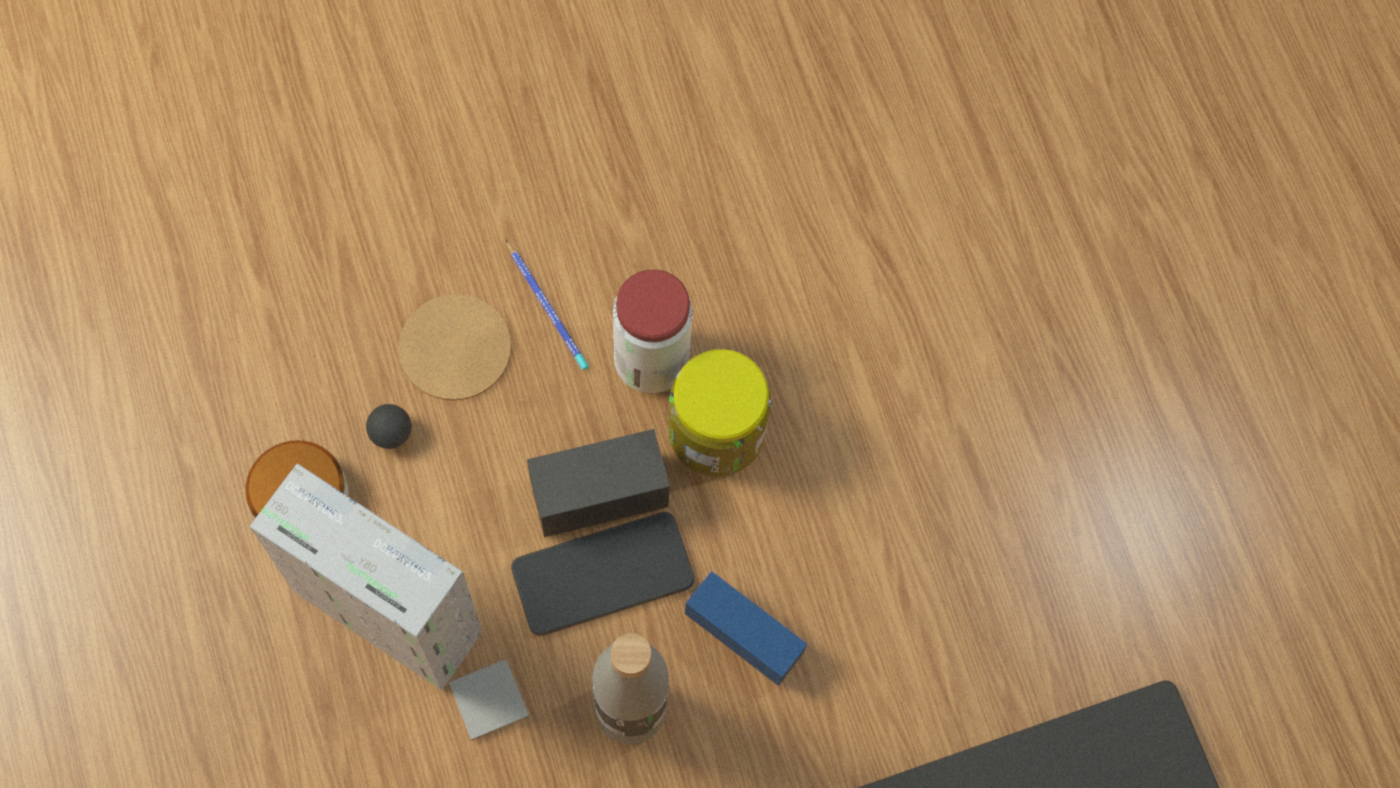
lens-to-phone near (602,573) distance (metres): 1.74
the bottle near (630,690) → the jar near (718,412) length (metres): 0.27
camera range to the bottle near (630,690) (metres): 1.54
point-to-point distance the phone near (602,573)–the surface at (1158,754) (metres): 0.50
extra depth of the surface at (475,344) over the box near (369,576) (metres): 0.29
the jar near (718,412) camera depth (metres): 1.69
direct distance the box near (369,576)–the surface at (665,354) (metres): 0.34
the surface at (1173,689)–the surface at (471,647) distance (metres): 0.60
